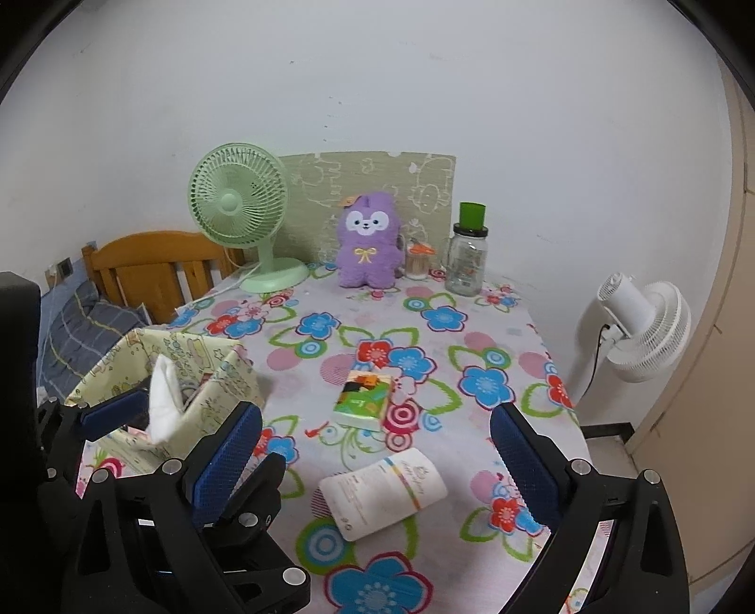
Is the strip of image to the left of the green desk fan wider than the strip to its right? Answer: no
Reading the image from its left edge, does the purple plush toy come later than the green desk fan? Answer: yes
